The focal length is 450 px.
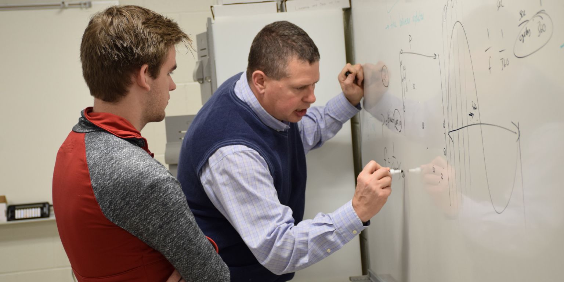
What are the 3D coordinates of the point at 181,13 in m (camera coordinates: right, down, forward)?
(-0.59, -0.75, 2.65)

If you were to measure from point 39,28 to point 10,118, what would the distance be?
529 mm

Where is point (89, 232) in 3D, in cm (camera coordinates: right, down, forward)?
(-33, 16, 78)

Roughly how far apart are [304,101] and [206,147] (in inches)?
12.8

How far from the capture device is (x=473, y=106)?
794 millimetres

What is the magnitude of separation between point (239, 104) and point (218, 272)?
55 cm

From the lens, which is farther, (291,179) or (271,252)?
(291,179)

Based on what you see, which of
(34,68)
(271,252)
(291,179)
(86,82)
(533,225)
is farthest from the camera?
(34,68)

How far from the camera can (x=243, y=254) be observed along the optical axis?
4.53 ft

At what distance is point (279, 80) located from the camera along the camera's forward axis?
4.24 feet

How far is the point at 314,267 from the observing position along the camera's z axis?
1.69m

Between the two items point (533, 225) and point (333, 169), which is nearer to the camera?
point (533, 225)

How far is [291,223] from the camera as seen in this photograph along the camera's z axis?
3.87 feet

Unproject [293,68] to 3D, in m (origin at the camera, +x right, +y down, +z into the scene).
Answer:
(0.03, -0.21, 1.28)

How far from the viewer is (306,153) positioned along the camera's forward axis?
165 centimetres

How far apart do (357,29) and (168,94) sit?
2.82 ft

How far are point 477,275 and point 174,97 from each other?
85.3 inches

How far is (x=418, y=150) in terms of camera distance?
108cm

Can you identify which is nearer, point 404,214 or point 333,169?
point 404,214

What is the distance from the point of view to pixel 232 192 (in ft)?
3.86

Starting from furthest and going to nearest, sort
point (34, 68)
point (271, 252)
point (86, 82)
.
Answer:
point (34, 68) > point (271, 252) > point (86, 82)

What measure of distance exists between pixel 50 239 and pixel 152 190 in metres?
2.24

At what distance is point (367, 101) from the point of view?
1.52 meters
